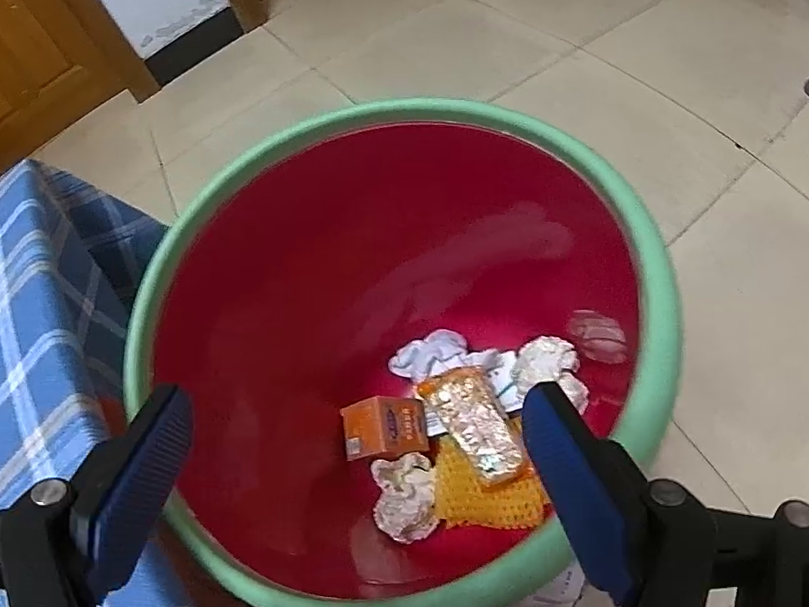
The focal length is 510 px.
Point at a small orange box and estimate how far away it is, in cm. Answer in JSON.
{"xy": [378, 425], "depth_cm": 36.4}
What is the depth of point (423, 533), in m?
0.334
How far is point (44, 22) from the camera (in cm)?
146.5
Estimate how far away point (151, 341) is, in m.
0.243
